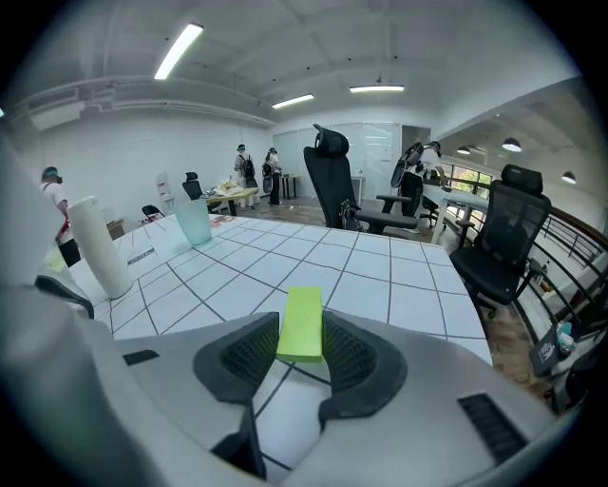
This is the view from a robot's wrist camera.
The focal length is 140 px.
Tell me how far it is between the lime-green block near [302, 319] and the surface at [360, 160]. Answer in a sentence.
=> The Euclidean distance from the lime-green block near [302, 319] to the surface at [360, 160] measures 4.83 meters.
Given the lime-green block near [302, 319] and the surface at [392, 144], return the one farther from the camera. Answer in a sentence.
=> Ranking the lime-green block near [302, 319] and the surface at [392, 144] by depth, the farther comes out as the surface at [392, 144].
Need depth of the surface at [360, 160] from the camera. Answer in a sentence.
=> The camera sees the surface at [360, 160] at a depth of 3.85 meters.
